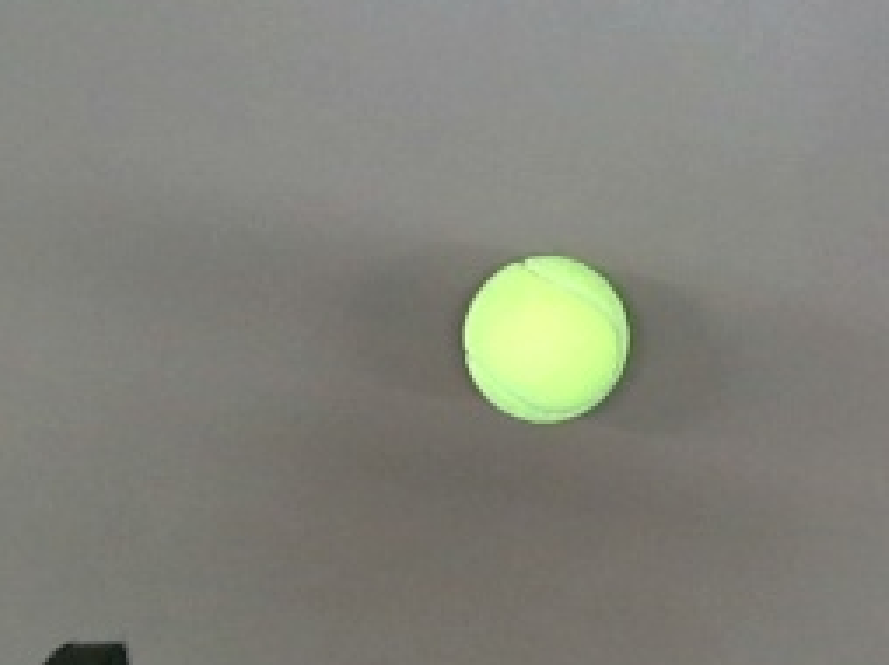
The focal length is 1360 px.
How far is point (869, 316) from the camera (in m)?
0.57
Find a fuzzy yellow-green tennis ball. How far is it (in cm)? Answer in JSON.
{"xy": [544, 334], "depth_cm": 49.7}
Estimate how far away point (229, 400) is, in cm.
57.5
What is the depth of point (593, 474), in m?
0.58
